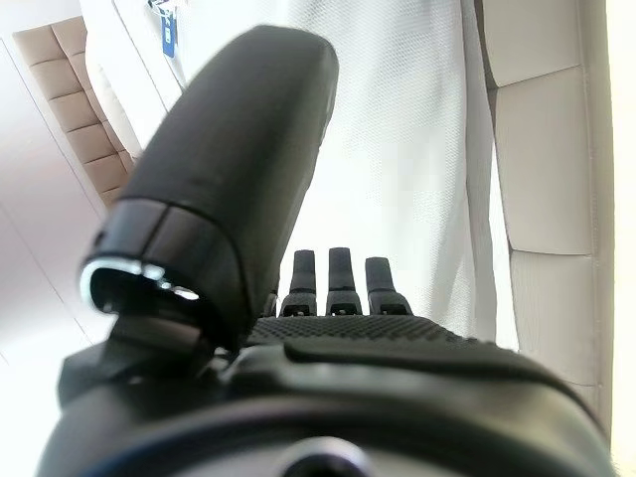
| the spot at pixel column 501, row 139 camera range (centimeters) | 37.5 |
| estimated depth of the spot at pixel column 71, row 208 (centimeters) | 141.7 |
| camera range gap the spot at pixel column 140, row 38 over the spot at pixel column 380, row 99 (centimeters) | 47.2 |
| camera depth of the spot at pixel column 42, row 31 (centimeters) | 122.3 |
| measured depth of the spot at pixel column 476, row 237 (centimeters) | 39.8 |
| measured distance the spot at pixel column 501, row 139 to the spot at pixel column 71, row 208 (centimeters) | 166.6 |
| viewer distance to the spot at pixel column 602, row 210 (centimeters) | 36.1 |
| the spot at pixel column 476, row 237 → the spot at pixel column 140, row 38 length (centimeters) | 92.3 |
